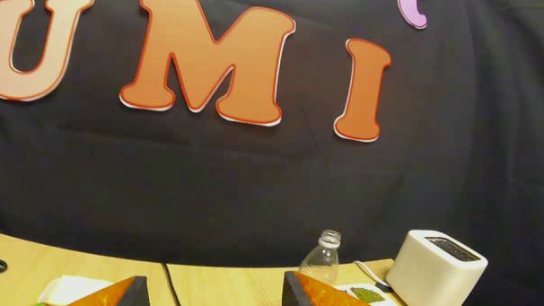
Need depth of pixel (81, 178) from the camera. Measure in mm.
536 mm
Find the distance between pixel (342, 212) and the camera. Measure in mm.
774 mm
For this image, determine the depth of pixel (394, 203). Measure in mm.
846 mm
